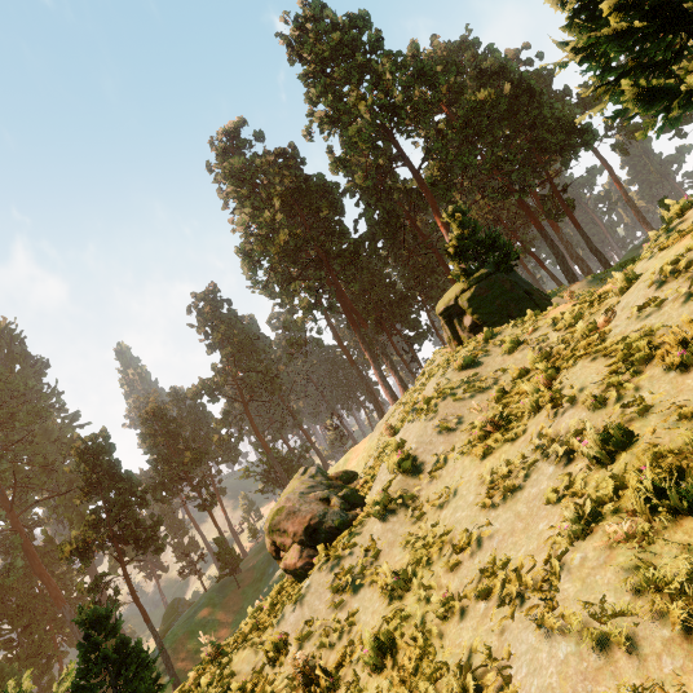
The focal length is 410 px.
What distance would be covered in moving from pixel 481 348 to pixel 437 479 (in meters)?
5.49

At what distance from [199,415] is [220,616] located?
31.8 meters

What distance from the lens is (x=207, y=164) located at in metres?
54.0

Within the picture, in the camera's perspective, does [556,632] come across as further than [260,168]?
No

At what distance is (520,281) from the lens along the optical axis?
1904 cm

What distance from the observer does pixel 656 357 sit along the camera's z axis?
6223 mm

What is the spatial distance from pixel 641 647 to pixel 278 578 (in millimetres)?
36664

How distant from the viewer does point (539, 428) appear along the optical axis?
25.3 ft

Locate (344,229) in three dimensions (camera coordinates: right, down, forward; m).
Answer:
(-0.32, -12.07, 43.72)

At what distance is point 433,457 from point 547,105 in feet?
133

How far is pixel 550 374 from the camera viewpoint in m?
9.25

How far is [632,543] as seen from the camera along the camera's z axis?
4.30 m

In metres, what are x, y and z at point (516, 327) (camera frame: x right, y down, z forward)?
(5.50, -0.58, 13.85)

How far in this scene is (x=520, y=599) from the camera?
5334 millimetres

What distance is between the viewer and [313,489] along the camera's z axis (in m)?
13.3

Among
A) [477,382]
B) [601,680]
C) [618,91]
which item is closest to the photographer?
[601,680]

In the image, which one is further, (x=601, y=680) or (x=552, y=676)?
(x=552, y=676)

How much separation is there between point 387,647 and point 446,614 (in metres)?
1.27

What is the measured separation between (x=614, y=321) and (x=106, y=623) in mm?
23689

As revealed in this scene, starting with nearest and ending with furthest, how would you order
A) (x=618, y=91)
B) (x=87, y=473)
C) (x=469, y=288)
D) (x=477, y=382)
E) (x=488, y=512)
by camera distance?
1. (x=488, y=512)
2. (x=477, y=382)
3. (x=618, y=91)
4. (x=469, y=288)
5. (x=87, y=473)

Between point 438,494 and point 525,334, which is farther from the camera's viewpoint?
point 525,334

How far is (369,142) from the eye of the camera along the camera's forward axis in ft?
98.7

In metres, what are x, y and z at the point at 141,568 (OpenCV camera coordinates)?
(-37.02, 40.04, 70.82)
